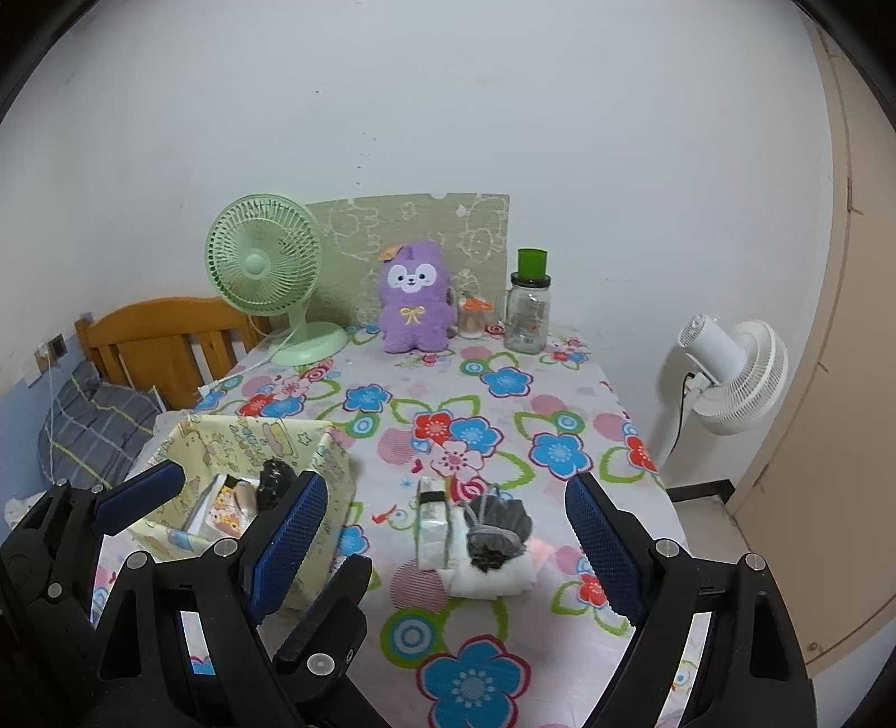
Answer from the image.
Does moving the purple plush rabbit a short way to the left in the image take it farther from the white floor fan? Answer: Yes.
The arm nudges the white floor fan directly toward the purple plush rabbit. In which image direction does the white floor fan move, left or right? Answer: Left.
